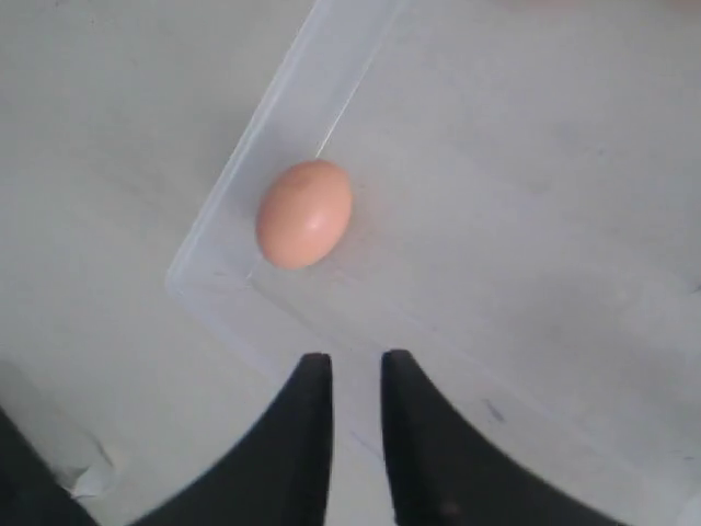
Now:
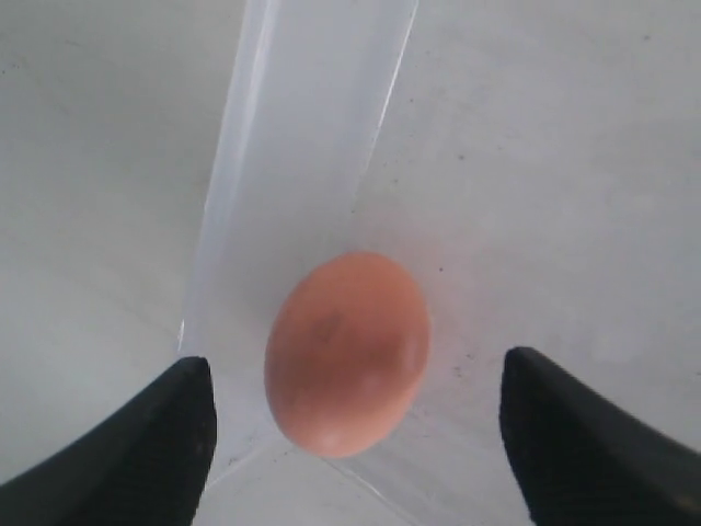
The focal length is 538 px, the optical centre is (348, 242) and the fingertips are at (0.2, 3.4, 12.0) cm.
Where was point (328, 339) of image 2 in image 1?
[301, 189]
